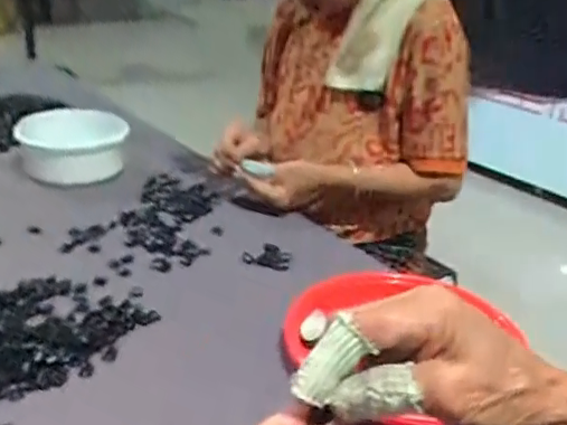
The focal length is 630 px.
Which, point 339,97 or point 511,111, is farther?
point 511,111

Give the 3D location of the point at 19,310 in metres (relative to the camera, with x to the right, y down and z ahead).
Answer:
(-0.264, 0.098, 0.640)

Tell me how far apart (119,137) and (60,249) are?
0.30 m

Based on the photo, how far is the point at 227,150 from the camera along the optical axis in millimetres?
896

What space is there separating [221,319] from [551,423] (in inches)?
17.69

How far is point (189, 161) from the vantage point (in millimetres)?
1125

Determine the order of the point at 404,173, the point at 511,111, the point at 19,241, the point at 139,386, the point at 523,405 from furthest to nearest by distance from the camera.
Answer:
1. the point at 511,111
2. the point at 404,173
3. the point at 19,241
4. the point at 139,386
5. the point at 523,405

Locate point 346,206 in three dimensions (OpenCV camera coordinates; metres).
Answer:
(0.097, -0.010, 0.964)

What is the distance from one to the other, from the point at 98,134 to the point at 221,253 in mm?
357

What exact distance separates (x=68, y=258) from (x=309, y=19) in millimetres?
492

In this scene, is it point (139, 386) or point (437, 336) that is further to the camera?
point (139, 386)

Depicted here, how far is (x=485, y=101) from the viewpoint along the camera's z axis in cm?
198.2

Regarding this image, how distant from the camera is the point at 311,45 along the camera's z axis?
0.96m

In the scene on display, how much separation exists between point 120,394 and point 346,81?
65.7 cm

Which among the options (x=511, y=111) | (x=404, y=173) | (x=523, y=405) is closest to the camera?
(x=523, y=405)

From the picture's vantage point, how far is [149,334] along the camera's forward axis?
2.117 feet

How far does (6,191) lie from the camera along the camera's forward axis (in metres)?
0.87

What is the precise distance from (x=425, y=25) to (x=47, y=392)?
621mm

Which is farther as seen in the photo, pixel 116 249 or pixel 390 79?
pixel 390 79

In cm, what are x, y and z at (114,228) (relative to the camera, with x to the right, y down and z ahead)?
(-22.1, 2.1, 83.3)

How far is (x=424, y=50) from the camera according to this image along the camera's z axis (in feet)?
2.71

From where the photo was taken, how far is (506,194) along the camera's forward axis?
6.660 feet

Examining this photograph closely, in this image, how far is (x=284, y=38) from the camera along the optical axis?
1.02m
